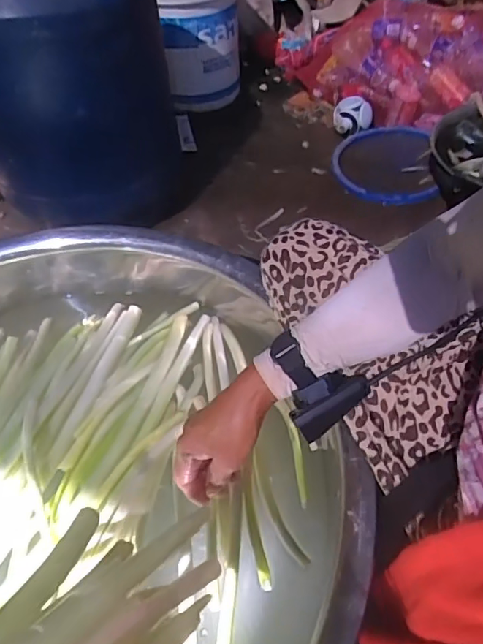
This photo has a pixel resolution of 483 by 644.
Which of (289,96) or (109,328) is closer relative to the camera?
(109,328)

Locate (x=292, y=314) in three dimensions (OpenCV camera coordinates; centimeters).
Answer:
(5.5, -0.8, 53.9)

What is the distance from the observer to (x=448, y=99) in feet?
4.025

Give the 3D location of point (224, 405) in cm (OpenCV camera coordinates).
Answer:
(-1.5, 7.7, 47.9)

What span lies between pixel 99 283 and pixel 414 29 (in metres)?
1.060

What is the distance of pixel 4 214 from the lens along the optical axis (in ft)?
3.943

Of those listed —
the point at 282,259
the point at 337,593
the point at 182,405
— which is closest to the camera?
the point at 337,593

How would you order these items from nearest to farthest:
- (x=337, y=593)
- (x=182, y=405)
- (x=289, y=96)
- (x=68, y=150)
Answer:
(x=337, y=593) < (x=182, y=405) < (x=68, y=150) < (x=289, y=96)

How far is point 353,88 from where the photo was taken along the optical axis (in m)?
1.349

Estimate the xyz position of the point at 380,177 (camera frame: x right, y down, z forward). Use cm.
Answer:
(34.3, -35.7, 122.2)

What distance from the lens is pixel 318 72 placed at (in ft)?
4.630

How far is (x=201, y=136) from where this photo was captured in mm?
1345

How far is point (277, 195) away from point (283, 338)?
31.30 inches

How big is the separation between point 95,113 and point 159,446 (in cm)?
59.6

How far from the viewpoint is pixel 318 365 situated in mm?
457

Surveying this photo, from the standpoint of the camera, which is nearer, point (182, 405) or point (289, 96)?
point (182, 405)

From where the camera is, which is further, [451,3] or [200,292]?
[451,3]

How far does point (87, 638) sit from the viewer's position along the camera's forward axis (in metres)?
0.289

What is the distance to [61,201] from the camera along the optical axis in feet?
3.269

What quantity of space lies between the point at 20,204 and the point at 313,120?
810 mm

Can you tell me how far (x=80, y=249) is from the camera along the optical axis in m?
0.809

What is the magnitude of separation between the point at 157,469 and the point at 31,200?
0.627 m

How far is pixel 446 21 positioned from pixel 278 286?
1.140 metres
